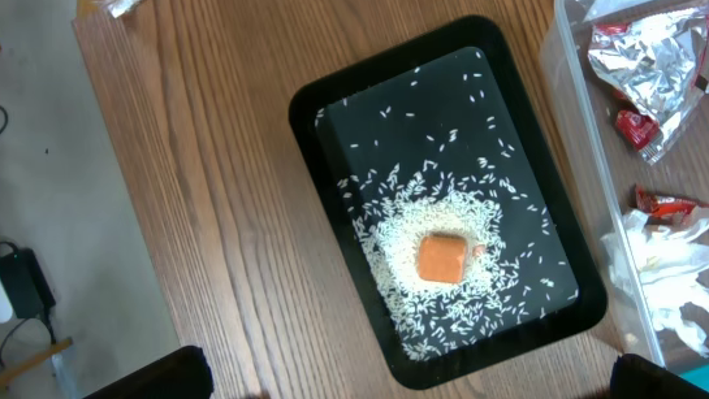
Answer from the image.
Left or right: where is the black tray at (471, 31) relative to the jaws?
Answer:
Right
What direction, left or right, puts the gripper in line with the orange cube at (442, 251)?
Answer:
Right
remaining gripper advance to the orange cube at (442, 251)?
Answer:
9.3 inches
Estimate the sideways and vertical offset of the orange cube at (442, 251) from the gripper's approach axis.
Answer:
Right by 1.1 inches and down by 4.2 inches
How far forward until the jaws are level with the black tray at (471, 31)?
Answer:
13.0 inches
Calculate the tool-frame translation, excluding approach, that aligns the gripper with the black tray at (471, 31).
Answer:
Right by 2.1 inches and up by 2.3 inches
